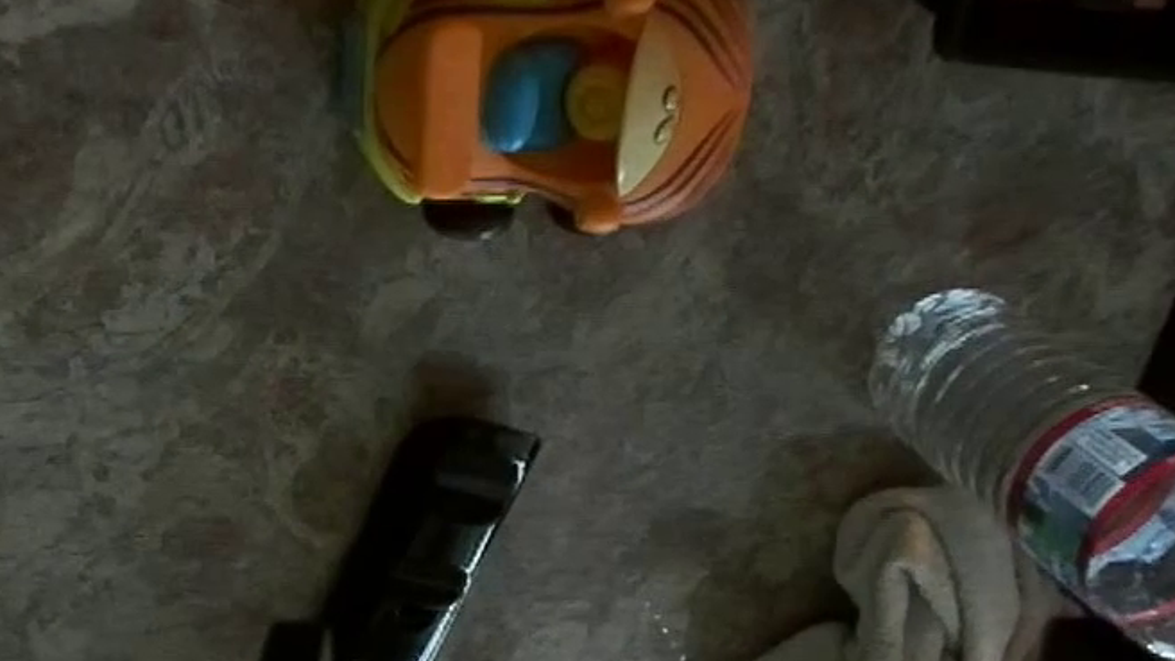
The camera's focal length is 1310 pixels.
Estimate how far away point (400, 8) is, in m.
0.355
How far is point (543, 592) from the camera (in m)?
0.529
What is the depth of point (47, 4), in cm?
36.6
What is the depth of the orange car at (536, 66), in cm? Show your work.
True size ≈ 11.7 cm
Opposite edges: (343, 66), (751, 66)
Size in the image = 751 − 343 = 408 px
Depth = focal length × true size ÷ size in the image = 1310 × 11.7 ÷ 408 = 37.6 cm
